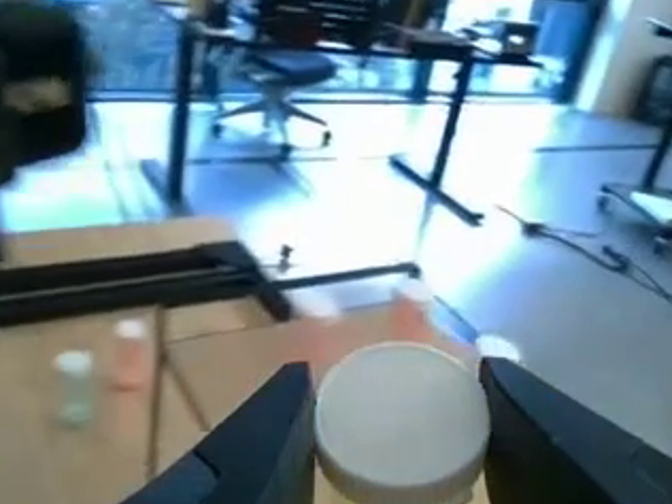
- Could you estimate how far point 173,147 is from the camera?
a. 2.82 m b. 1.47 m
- a
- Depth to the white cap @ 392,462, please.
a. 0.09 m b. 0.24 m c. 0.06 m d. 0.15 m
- a
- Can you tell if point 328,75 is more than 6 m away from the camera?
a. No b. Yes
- a
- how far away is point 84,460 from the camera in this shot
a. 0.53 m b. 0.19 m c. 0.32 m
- a
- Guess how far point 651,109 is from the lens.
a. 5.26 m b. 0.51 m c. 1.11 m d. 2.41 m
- a
